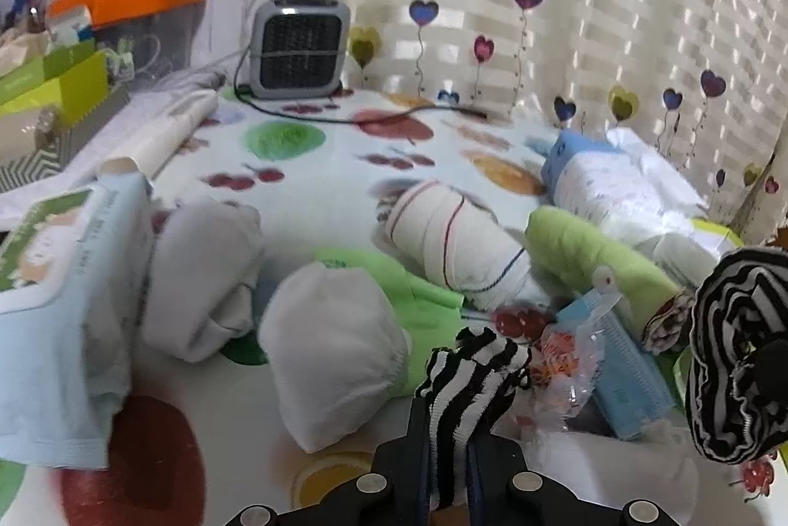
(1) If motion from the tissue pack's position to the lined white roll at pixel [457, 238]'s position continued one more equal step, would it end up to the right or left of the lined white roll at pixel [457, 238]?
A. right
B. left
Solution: B.
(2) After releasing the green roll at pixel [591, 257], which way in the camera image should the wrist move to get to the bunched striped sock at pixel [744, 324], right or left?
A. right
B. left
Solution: A.
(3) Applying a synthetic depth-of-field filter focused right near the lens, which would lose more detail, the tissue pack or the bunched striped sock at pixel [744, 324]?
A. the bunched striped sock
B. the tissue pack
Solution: B.
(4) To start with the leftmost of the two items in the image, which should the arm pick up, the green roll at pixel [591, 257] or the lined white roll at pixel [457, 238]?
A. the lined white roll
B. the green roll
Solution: A.
